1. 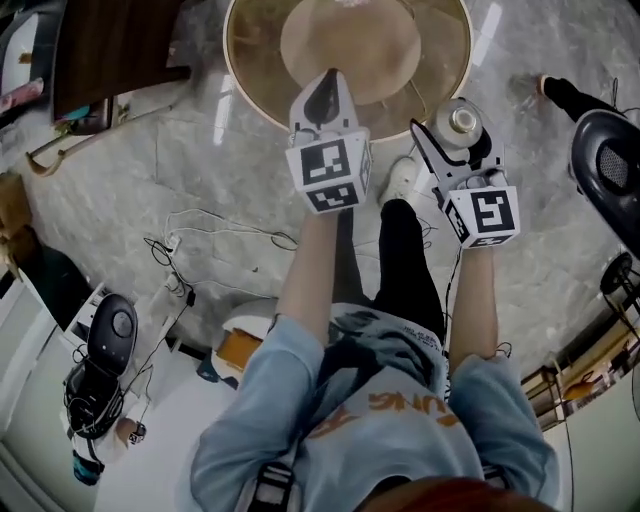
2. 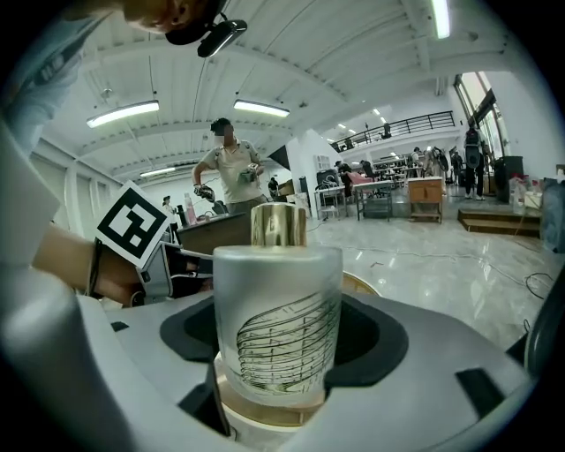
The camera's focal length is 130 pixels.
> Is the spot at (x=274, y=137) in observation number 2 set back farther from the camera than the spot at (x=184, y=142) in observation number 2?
Yes.
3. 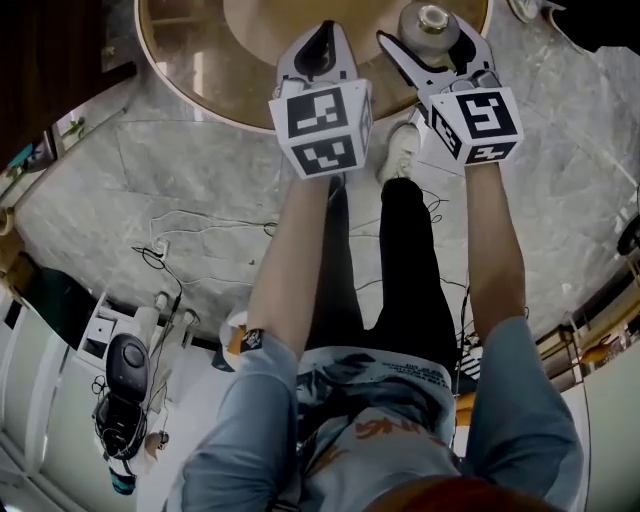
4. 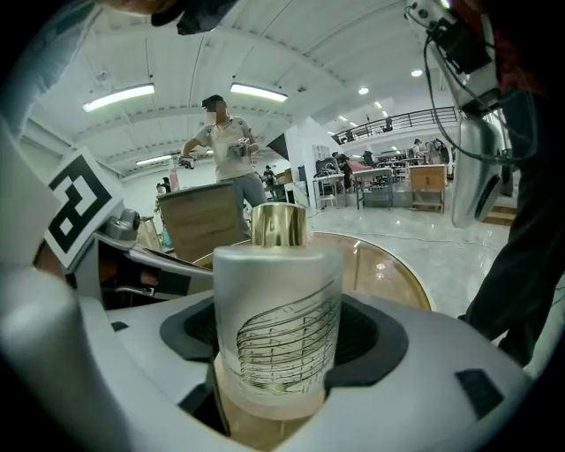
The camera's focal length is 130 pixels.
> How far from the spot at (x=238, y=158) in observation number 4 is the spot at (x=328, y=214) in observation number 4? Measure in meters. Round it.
About 2.1 m.
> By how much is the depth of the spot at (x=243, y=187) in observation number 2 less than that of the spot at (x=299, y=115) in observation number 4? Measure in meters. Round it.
2.1 m.
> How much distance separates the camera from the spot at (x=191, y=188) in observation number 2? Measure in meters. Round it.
About 4.7 m.
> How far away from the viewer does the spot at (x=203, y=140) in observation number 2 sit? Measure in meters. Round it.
About 3.2 m.
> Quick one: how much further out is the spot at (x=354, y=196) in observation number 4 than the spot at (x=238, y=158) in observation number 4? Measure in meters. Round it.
About 1.9 m.
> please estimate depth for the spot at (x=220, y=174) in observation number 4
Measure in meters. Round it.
About 1.2 m.
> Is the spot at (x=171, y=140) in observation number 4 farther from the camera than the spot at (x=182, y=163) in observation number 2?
No.
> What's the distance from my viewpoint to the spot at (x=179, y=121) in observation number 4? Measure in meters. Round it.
About 2.4 m.
